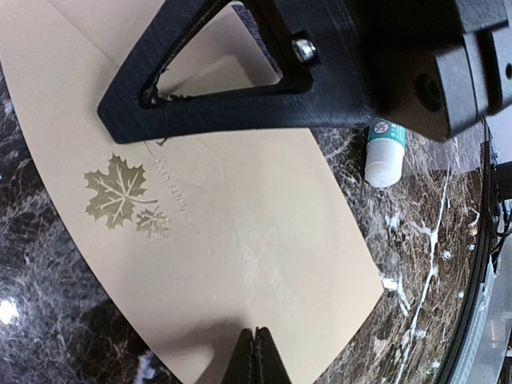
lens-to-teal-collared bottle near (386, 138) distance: 13.8 cm
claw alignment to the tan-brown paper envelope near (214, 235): left by 1.5 cm; up by 3.3 cm
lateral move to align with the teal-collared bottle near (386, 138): right by 7.4 cm
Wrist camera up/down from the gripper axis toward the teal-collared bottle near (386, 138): up
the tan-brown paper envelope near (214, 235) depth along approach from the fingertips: 2.0 cm
